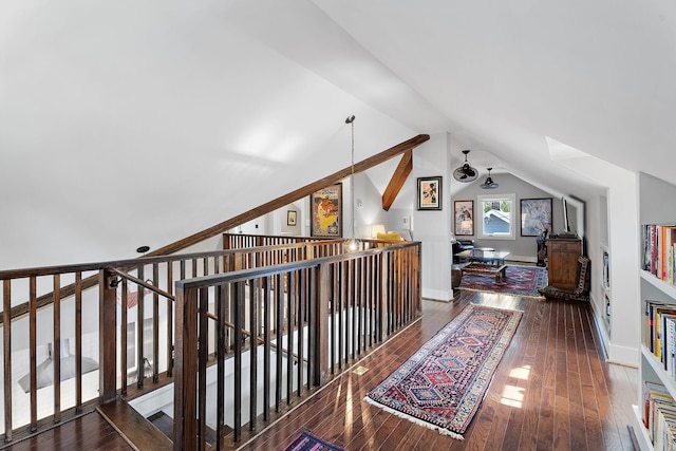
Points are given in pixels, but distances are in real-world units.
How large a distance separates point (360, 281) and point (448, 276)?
2.43 meters

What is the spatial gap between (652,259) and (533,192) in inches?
335

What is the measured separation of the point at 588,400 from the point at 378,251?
1.91 m

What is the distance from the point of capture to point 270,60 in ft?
7.88

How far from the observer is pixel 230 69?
2307 millimetres

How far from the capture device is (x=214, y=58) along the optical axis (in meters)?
2.17

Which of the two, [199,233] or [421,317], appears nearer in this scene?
[421,317]

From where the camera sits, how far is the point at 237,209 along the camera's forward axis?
15.7 feet

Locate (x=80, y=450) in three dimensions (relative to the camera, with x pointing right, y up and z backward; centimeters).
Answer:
(-132, -115, -168)

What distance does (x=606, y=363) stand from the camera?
2814 millimetres

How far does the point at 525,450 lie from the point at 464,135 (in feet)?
14.9

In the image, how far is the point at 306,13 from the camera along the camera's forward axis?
6.35 feet

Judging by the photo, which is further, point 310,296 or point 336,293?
point 336,293

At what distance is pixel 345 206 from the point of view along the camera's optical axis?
7469 mm

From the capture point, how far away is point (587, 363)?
281 cm

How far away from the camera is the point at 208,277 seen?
1.63 metres

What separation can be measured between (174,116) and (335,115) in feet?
5.60

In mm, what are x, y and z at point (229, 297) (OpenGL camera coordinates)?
(-1254, -832, -3807)

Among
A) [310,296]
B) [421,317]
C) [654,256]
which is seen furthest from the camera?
[421,317]

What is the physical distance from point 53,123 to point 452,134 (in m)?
4.98

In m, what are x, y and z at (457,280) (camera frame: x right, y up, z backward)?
(2.09, -0.96, -5.71)

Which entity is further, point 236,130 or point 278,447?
point 236,130

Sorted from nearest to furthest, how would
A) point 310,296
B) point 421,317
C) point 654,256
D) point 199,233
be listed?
1. point 654,256
2. point 310,296
3. point 421,317
4. point 199,233
